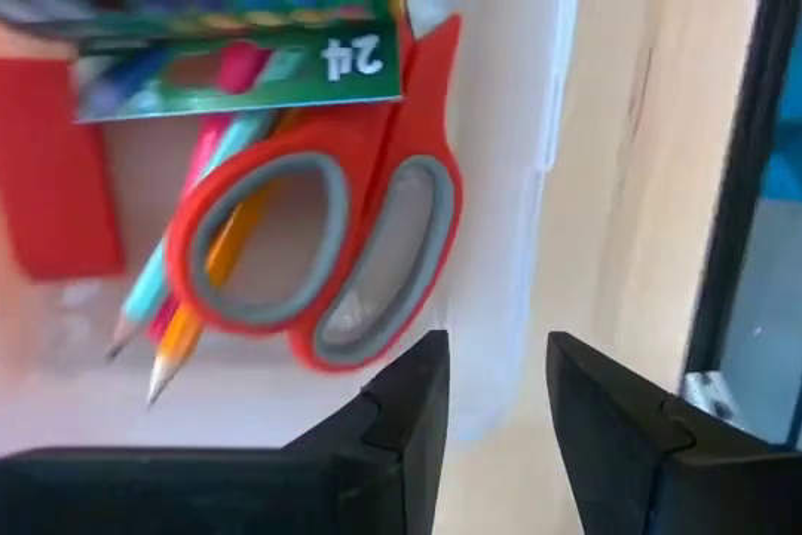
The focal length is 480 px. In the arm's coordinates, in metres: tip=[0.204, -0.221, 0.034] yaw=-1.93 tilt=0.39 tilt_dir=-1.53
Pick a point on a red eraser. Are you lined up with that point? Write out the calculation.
Red eraser: at (43, 177)
Spot straight below the gripper: (437, 301)
Offset right in the picture ≈ -0.098 m
Offset up in the picture ≈ 0.040 m
Picture right, in the arm's axes = (cos(yaw), sin(yaw)) = (cos(-1.93), sin(-1.93)) = (-0.352, -0.936)
Picture up, in the arm's axes = (-sin(yaw), cos(yaw)) = (0.936, -0.352)
Move = offset right × picture right + offset up × picture up = -0.098 × (-0.352, -0.936) + 0.040 × (0.936, -0.352) = (0.072, 0.078) m
Target = tip + move = (0.204, -0.221) + (0.072, 0.078) = (0.276, -0.143) m
Length of the move = √(0.072² + 0.078²) = 0.106 m
Lined up (within 0.02 m)? 0.106 ≥ 0.02, so no
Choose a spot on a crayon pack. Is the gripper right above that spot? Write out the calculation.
Crayon pack: at (238, 67)
Spot straight below the gripper: (437, 301)
Offset right in the picture ≈ -0.053 m
Offset up in the picture ≈ 0.064 m
Picture right, in the arm's axes = (cos(yaw), sin(yaw)) = (cos(-1.93), sin(-1.93)) = (-0.352, -0.936)
Picture up, in the arm's axes = (-sin(yaw), cos(yaw)) = (0.936, -0.352)
Move = offset right × picture right + offset up × picture up = -0.053 × (-0.352, -0.936) + 0.064 × (0.936, -0.352) = (0.079, 0.027) m
Target = tip + move = (0.204, -0.221) + (0.079, 0.027) = (0.283, -0.194) m
Length of the move = √(0.079² + 0.027²) = 0.083 m
Lined up (within 0.02 m)? 0.083 ≥ 0.02, so no
